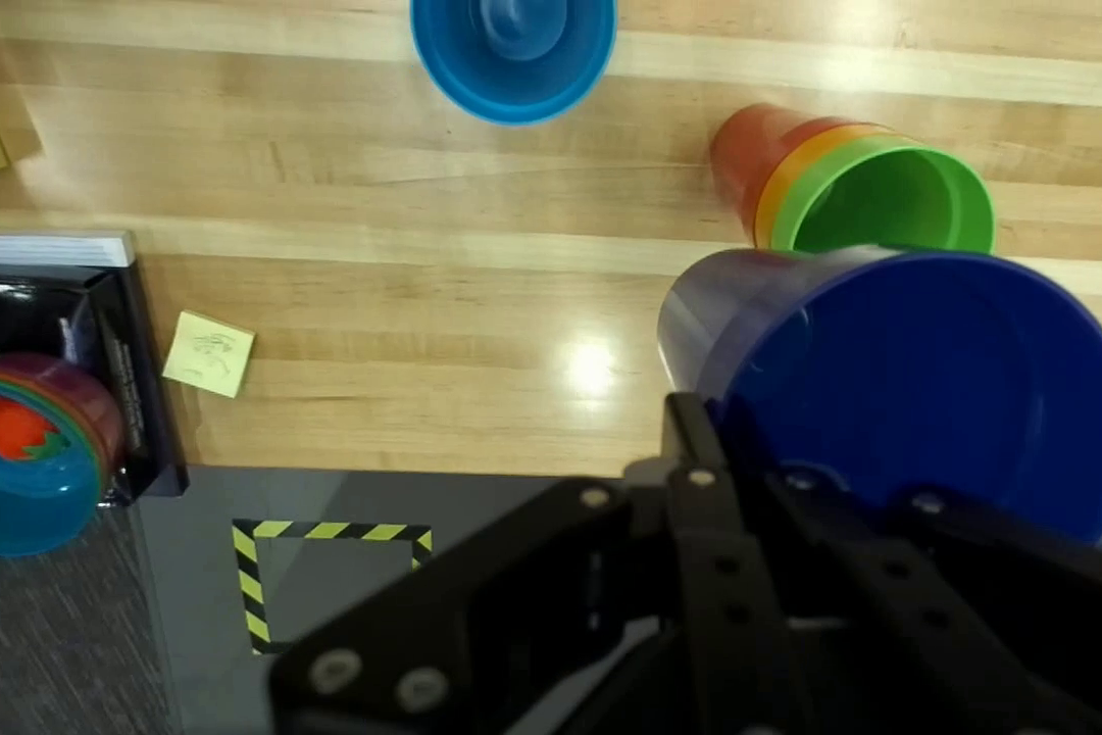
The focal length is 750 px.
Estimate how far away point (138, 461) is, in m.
0.538
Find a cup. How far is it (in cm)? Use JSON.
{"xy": [912, 369], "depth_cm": 21.4}
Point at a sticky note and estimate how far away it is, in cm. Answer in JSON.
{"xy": [210, 352], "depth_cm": 53.4}
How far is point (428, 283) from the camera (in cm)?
53.1
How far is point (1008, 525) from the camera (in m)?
0.114
